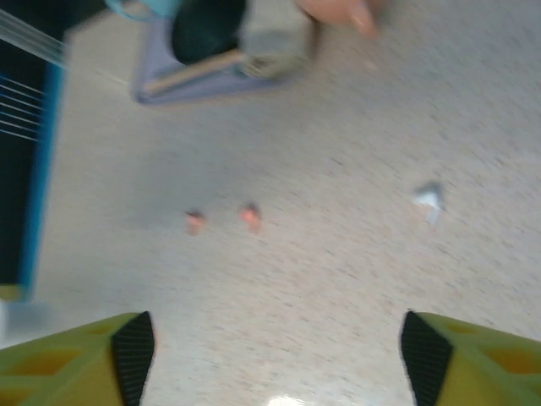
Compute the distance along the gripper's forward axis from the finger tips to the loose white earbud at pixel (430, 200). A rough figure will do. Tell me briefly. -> Around 205 mm to go.
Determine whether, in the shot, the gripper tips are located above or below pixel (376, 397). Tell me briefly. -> The gripper tips appear above pixel (376, 397) in the shot.
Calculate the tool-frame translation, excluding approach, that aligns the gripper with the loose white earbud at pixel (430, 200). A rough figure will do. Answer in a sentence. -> The gripper should go 143 mm to the right and 57 mm down.
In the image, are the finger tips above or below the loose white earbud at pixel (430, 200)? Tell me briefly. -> The finger tips appear below the loose white earbud at pixel (430, 200) in the image.
